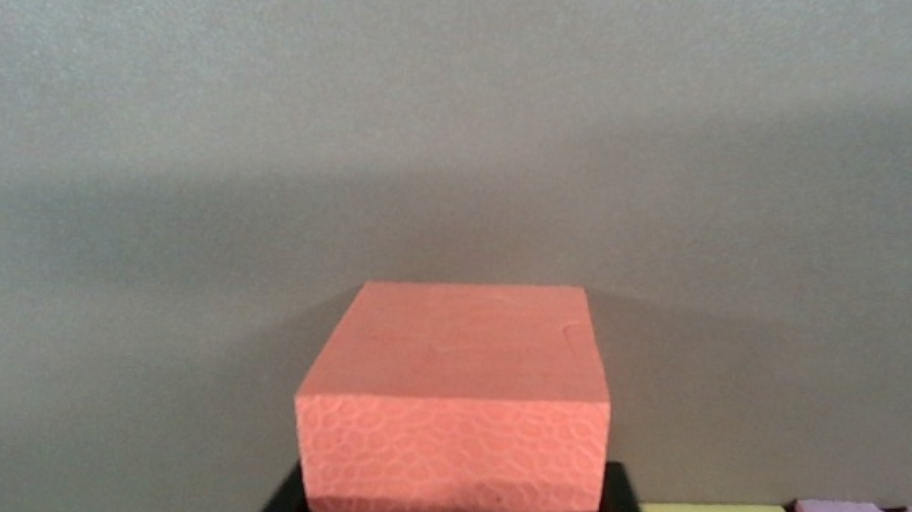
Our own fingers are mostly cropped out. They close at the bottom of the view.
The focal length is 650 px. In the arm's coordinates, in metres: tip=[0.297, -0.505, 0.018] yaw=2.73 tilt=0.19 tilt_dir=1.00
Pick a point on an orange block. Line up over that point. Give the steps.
Orange block: pixel (454, 400)
Where the gripper would land: (461, 510)
Offset right in the image ~ 0.003 m
Offset up in the image ~ 0.048 m
Image right, in the arm's axes = (cos(yaw), sin(yaw)) = (cos(2.73), sin(2.73)) = (-0.916, 0.400)
Image up, in the arm's axes = (-sin(yaw), cos(yaw)) = (-0.400, -0.916)
Move = offset right * image right + offset up * image up = 0.003 * (-0.916, 0.400) + 0.048 * (-0.400, -0.916) = (-0.022, -0.043) m
Goal = tip + move = (0.297, -0.505) + (-0.022, -0.043) = (0.275, -0.548) m
Distance to move = sqrt((-0.022)**2 + (-0.043)**2) = 0.048 m
Lined up before the move (within 0.02 m)? 0.048 >= 0.02, so no
